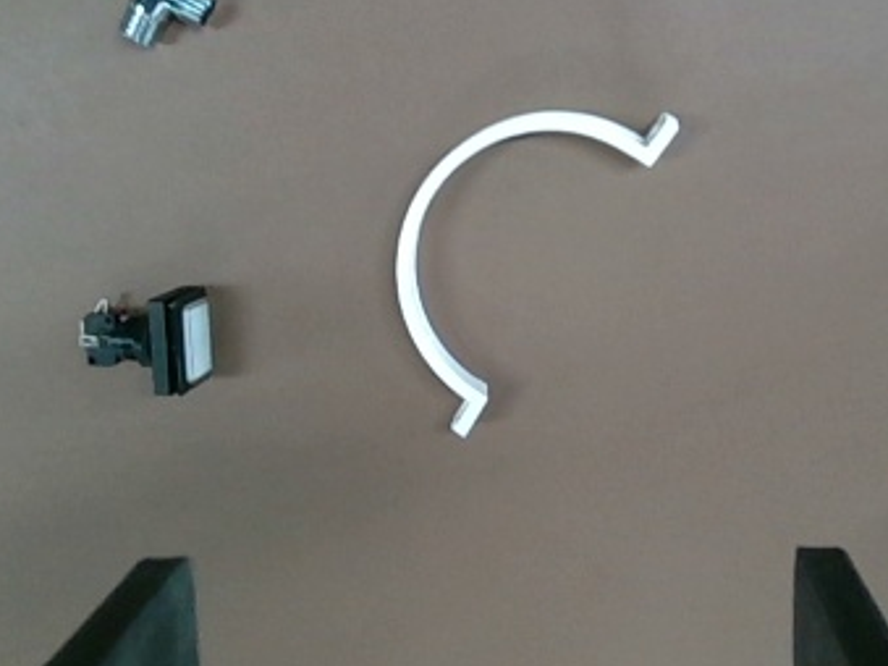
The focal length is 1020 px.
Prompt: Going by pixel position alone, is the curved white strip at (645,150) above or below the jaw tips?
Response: Above.

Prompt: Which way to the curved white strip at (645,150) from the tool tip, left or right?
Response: Right.

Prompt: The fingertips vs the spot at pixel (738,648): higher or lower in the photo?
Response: Higher.

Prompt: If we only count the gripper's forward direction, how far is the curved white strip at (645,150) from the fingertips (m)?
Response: ~0.368 m.

